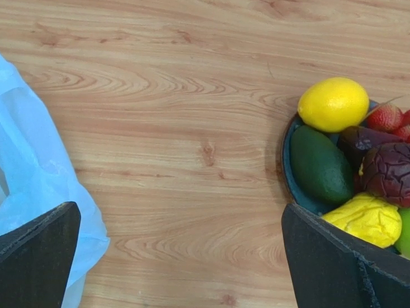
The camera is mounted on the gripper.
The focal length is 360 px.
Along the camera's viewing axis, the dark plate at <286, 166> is 42.8cm out.
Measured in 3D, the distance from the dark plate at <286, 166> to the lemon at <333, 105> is 8.7cm.
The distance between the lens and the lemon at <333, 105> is 40.8cm.
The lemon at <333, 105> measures 7.9cm across.
